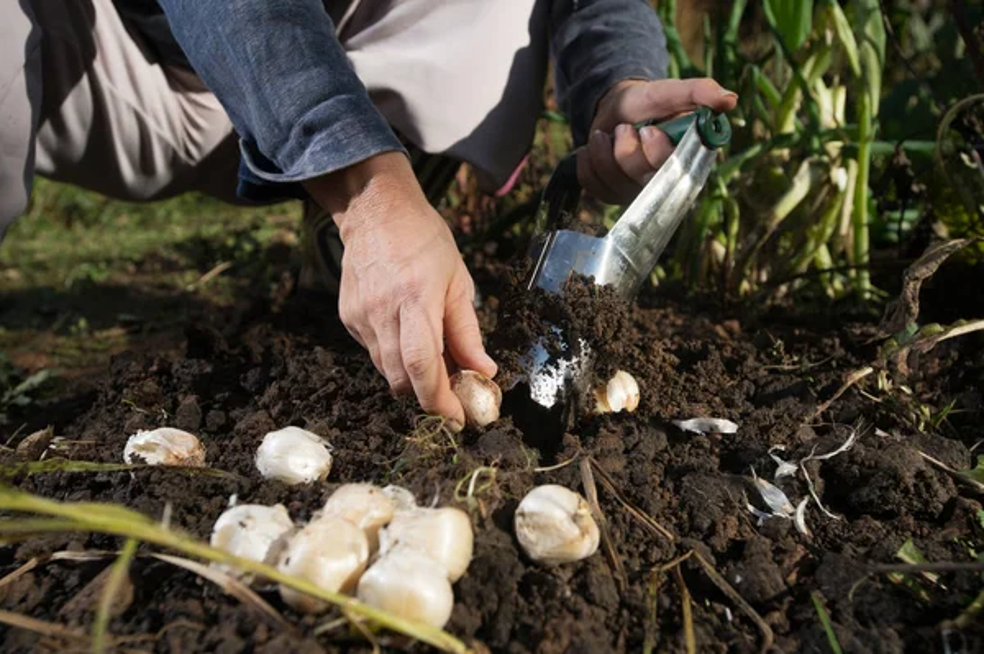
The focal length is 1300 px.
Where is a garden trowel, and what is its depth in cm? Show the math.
Position in the image: (615, 245)
Edges: (527, 382), (704, 107)
Size in pixels = sqrt((704 - 527)**2 + (382 - 107)**2) = 327 px
Real size ~ 22.1 cm
Distance = focal length * real size / size in pixels = 1300 * 22.1 / 327 = 87.9 cm
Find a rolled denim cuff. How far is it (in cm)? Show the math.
Position in the image: (317, 148)
Edges: (240, 186), (382, 118)
Size in pixels = sqrt((382 - 240)**2 + (186 - 118)**2) = 157 px
Real size ~ 10.0 cm
Distance = focal length * real size / size in pixels = 1300 * 10.0 / 157 = 82.8 cm
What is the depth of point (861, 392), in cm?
92.1
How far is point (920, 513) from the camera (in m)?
0.82
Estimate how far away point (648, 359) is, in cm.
94.7
